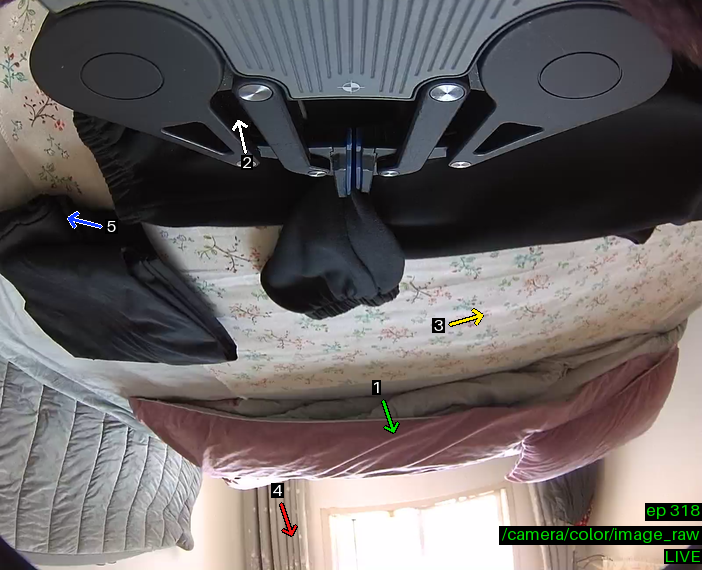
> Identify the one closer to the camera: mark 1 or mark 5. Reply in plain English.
The nearer one is mark 5.
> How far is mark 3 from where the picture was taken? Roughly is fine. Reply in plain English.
Depth: 456 mm.
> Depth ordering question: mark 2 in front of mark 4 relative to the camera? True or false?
True.
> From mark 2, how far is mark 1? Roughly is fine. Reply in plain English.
Around 741 mm, point to point.
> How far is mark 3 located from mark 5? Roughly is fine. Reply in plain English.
526 mm or so.
